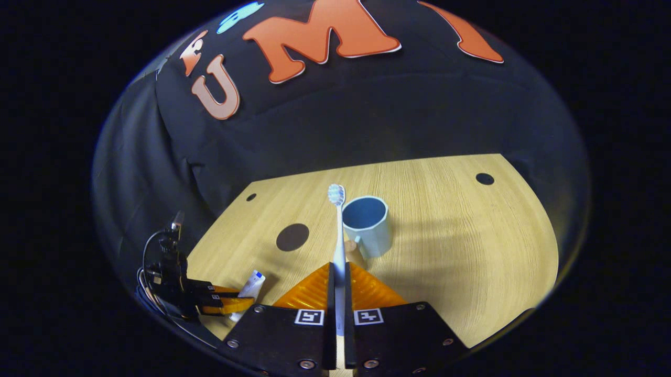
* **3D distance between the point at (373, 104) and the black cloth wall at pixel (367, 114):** 3.8 cm
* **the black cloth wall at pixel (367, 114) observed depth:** 40.6 cm
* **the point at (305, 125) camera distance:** 48.6 cm
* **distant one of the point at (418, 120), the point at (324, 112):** the point at (324, 112)
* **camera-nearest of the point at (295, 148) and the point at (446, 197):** the point at (446, 197)
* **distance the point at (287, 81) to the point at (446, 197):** 54.7 cm
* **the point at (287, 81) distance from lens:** 36.1 cm
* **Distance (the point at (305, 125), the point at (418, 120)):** 33.7 cm
